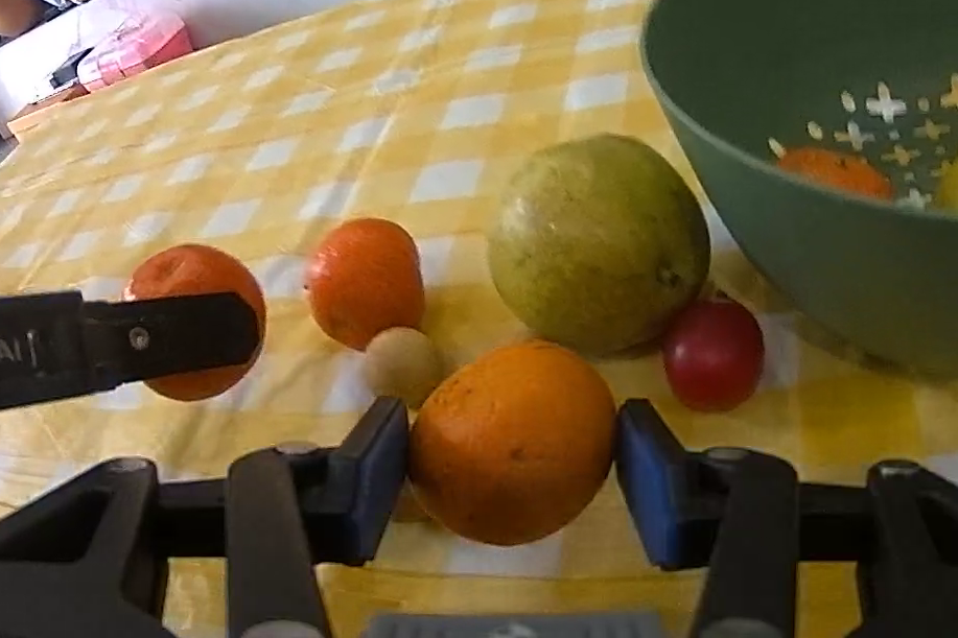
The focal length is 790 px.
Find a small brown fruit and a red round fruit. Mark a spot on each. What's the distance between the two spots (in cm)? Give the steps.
Small brown fruit: at (403, 362), depth: about 24.1 cm
Red round fruit: at (713, 353), depth: about 20.5 cm
Gap across the image: about 8.8 cm
Depth gap = 24.1 - 20.5 = 3.6 cm
Straight-line distance = sqrt(gap across the image^2 + depth gap^2) = sqrt(8.8^2 + 3.6^2) = 9.5 cm
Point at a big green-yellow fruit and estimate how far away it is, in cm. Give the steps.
Pixel: (596, 241)
Edges: (520, 167), (673, 320)
Apparent span = sqrt((673 - 520)^2 + (320 - 167)^2) = 216 px
True span: about 6.3 cm
Distance = focal length * true span / apparent span = 790 * 6.3 / 216 = 23.0 cm
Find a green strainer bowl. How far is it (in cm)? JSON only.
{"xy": [745, 175], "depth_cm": 16.8}
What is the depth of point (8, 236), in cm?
49.3
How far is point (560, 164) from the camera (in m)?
0.224
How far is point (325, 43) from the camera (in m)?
0.552
